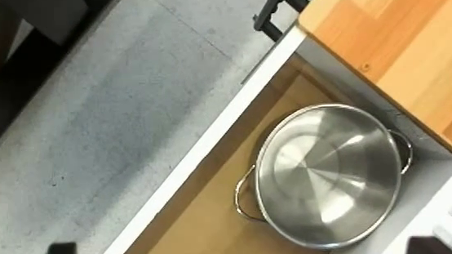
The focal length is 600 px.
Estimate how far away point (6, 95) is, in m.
0.986
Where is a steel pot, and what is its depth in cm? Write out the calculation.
Position in the image: (328, 169)
Endpoints: (291, 240), (359, 109)
Size in the image = sqrt((359 - 291)^2 + (240 - 109)^2) = 148 px
Physical size ≈ 12.4 cm
Depth = focal length * physical size / size in the image = 600 * 12.4 / 148 = 50.3 cm
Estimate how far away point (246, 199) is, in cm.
54.8
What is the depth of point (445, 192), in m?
0.451
